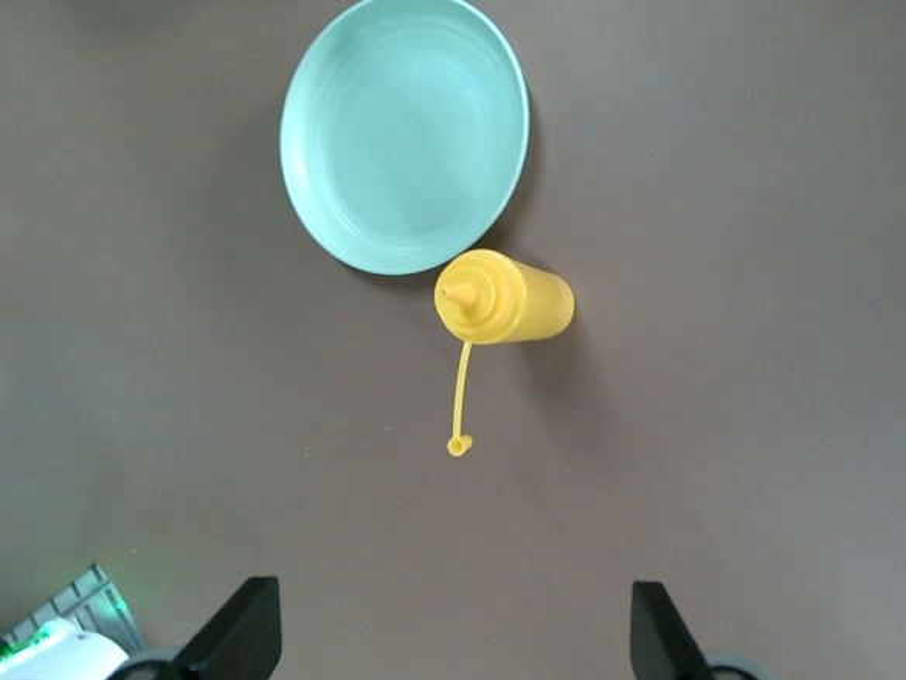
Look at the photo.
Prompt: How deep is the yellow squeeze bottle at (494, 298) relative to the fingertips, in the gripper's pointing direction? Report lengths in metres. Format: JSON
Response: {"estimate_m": 0.134}

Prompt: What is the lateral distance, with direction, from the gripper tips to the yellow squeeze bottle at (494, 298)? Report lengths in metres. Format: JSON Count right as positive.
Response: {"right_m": 0.009}

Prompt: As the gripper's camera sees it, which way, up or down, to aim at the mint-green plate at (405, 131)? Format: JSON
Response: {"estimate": "up"}

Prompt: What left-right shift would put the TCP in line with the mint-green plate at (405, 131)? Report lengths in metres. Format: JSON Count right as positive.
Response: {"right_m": -0.057}

